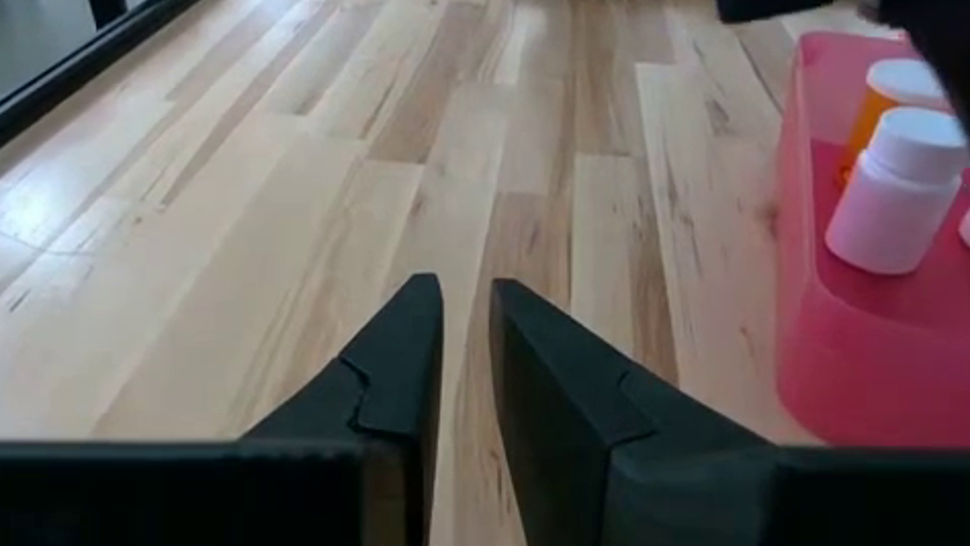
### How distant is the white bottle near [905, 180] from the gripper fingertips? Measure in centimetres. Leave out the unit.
27.2

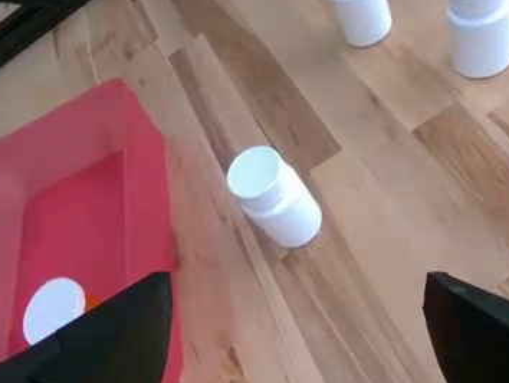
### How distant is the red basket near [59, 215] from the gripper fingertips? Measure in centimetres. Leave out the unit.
39.0

